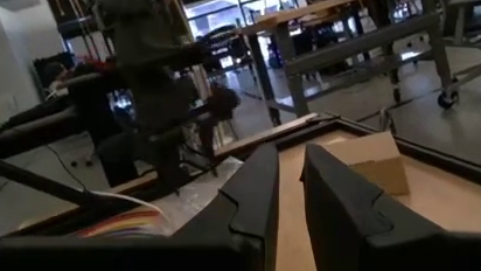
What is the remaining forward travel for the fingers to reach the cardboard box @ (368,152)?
approx. 36.2 cm
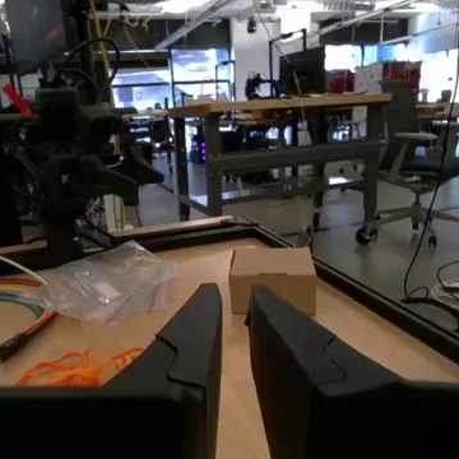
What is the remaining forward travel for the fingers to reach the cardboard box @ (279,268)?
approx. 37.2 cm
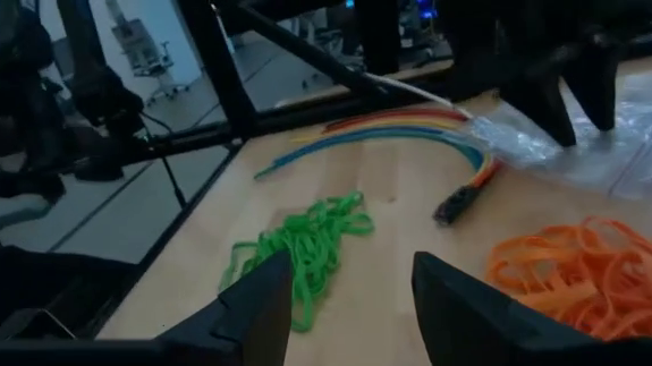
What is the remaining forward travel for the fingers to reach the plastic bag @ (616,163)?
approx. 18.9 cm
